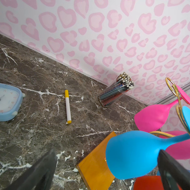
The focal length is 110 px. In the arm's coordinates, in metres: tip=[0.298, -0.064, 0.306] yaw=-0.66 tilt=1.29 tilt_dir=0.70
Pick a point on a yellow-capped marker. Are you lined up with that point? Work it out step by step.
Yellow-capped marker: pixel (67, 107)
Going straight down, the gripper lands at: (32, 186)
Offset right in the picture ≈ 0.025 m
Offset up in the picture ≈ 0.231 m
Picture right, in the arm's axes = (cos(yaw), sin(yaw)) = (cos(-0.66), sin(-0.66)) = (0.790, -0.613)
Picture up, in the arm's axes = (-sin(yaw), cos(yaw)) = (0.613, 0.790)
Move = offset right · picture right + offset up · picture up = 0.025 · (0.790, -0.613) + 0.231 · (0.613, 0.790) = (0.161, 0.167) m
Target = tip + move = (0.298, -0.064) + (0.161, 0.167) = (0.459, 0.103) m
Distance to move = √(0.161² + 0.167²) = 0.232 m
Lined up (within 0.02 m)? 0.232 ≥ 0.02, so no
